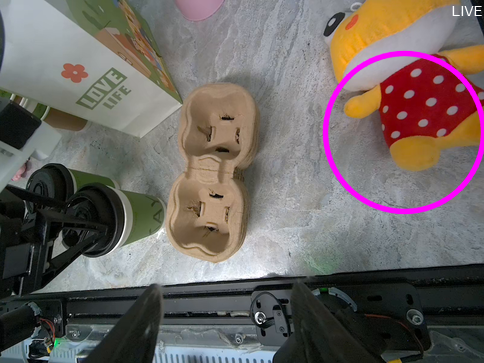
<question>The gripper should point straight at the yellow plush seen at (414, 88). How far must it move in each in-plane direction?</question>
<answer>right 19.8 centimetres, then up 7.1 centimetres</answer>
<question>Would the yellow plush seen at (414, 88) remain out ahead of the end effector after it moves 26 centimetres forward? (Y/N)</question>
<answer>N</answer>
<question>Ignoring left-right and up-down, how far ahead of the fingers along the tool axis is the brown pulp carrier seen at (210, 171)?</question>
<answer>about 17.6 centimetres</answer>
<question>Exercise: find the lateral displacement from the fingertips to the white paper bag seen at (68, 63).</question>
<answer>left 17.2 centimetres</answer>
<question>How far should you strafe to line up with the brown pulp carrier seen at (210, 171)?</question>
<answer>left 1.6 centimetres</answer>
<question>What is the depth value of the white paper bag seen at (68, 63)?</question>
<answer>about 22.8 centimetres</answer>
